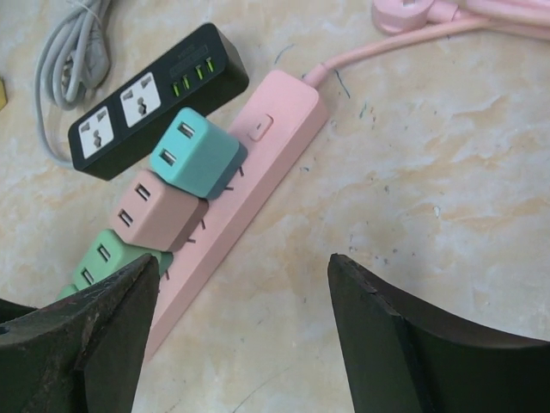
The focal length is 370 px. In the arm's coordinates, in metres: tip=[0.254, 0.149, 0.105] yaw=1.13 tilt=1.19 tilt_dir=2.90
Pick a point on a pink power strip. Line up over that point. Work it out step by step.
Pink power strip: at (281, 118)
Spot straight below the gripper: (316, 279)
Offset right in the image ≈ -0.008 m
Offset up in the image ≈ 0.097 m
Image right, in the arm's axes = (cos(yaw), sin(yaw)) = (cos(1.13), sin(1.13)) = (0.427, 0.904)
Image up, in the arm's axes = (-sin(yaw), cos(yaw)) = (-0.904, 0.427)
Move = offset right × image right + offset up × image up = -0.008 × (0.427, 0.904) + 0.097 × (-0.904, 0.427) = (-0.091, 0.034) m
New position = tip + move = (0.254, 0.149) + (-0.091, 0.034) = (0.163, 0.183) m
Length of the move = √((-0.091)² + 0.034²) = 0.097 m
Lined up already (within 0.02 m)? 0.097 ≥ 0.02, so no
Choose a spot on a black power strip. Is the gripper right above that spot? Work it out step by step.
Black power strip: at (195, 77)
Spot straight below the gripper: (316, 279)
Offset right in the image ≈ -0.071 m
Offset up in the image ≈ 0.142 m
Image right, in the arm's axes = (cos(yaw), sin(yaw)) = (cos(1.13), sin(1.13)) = (0.427, 0.904)
Image up, in the arm's axes = (-sin(yaw), cos(yaw)) = (-0.904, 0.427)
Move = offset right × image right + offset up × image up = -0.071 × (0.427, 0.904) + 0.142 × (-0.904, 0.427) = (-0.159, -0.004) m
New position = tip + move = (0.254, 0.149) + (-0.159, -0.004) = (0.095, 0.145) m
Length of the move = √((-0.159)² + (-0.004)²) = 0.159 m
Lined up (within 0.02 m)? 0.159 ≥ 0.02, so no
